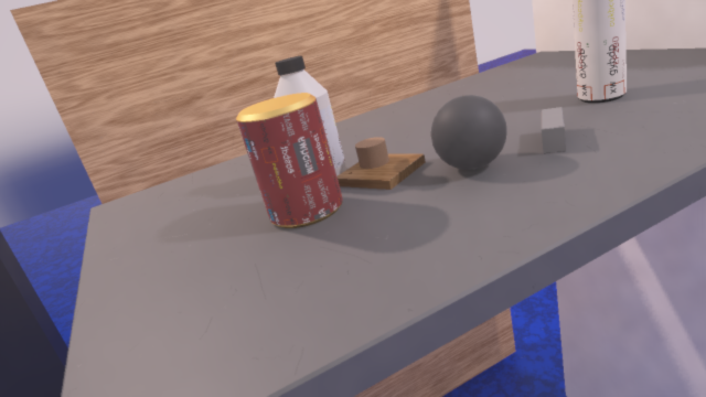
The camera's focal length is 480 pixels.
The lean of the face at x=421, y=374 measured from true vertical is 0°.
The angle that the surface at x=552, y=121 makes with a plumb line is 89°.
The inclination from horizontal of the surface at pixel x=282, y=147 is 90°.
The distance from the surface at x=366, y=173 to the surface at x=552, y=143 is 184 mm.
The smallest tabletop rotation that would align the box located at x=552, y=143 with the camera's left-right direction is 70°.
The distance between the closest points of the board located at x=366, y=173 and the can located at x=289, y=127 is 23 mm.
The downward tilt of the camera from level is 22°.
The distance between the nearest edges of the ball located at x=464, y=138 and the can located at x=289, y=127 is 98 mm.
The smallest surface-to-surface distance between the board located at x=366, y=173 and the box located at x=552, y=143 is 120 mm.
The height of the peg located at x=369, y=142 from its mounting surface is 24 mm.
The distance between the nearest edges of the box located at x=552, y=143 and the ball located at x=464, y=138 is 33 mm.
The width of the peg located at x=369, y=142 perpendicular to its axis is 33 mm.
